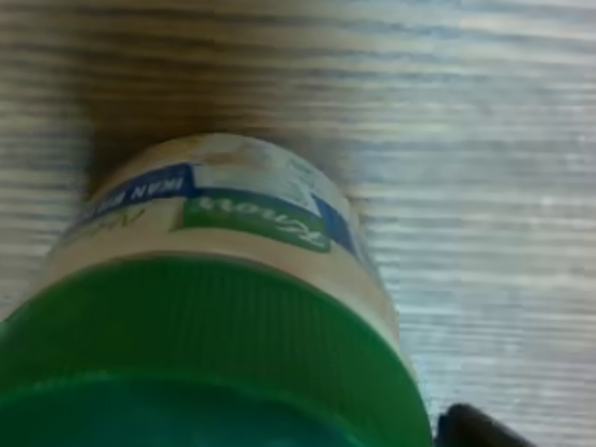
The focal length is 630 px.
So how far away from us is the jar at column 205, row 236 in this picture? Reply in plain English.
Around 3.3in.
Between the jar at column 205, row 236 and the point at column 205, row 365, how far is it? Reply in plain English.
About 1.0in, straight-line.
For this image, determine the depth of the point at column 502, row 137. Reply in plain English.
Close to 5.5in.
